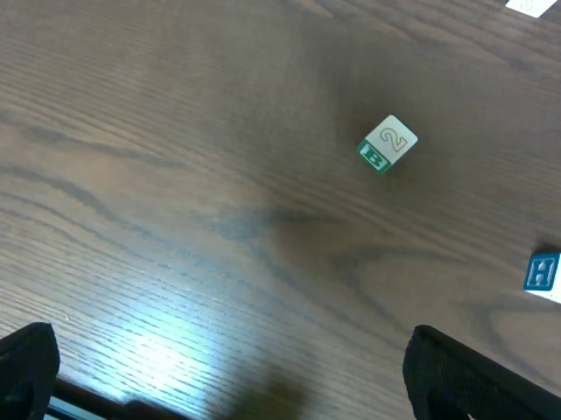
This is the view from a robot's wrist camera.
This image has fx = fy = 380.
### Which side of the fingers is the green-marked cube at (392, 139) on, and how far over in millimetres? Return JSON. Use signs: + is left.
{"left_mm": -129}

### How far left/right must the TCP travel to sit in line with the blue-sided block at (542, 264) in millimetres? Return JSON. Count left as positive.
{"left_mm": -243}

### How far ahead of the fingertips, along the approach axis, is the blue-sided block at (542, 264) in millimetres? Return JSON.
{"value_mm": 170}

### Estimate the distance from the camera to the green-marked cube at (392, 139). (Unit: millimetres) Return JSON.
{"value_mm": 296}

